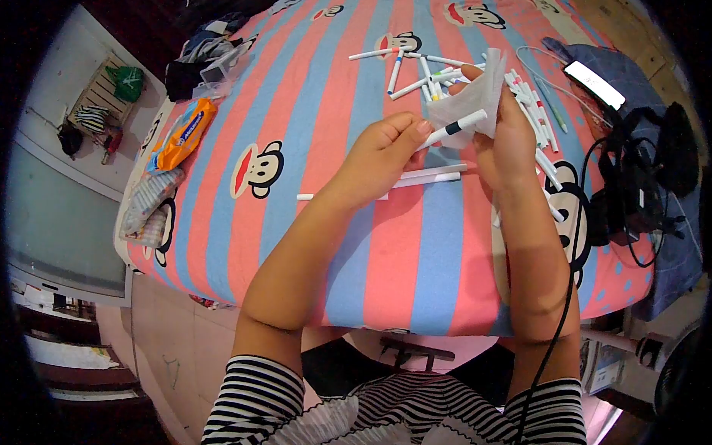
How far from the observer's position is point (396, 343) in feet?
2.548

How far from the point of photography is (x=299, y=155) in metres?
0.358

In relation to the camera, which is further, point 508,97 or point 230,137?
point 230,137

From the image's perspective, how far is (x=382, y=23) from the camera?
0.430 meters

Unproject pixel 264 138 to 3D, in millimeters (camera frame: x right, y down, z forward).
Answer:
(-167, -153, 385)

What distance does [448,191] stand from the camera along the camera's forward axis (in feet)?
0.925

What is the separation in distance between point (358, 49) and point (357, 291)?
47.6 cm

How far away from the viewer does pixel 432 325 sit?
0.899 ft

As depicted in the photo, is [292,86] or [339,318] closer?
[339,318]

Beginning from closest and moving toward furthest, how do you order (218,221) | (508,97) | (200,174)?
(508,97), (218,221), (200,174)

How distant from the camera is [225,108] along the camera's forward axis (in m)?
0.448

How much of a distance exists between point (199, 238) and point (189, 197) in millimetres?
101

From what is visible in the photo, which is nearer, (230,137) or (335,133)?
(335,133)

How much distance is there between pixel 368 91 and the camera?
364 mm

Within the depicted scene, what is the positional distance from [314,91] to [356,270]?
1.110ft

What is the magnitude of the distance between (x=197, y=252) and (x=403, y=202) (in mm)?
370

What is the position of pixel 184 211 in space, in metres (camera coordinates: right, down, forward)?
(-0.349, -0.022, 0.384)

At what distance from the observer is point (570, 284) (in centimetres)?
17.3

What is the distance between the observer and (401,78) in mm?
354

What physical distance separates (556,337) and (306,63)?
0.639 m

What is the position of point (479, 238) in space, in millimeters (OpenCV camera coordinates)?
(153, 20, 261)

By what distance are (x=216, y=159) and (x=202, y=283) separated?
244mm

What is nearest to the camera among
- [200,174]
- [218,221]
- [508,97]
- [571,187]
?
[508,97]
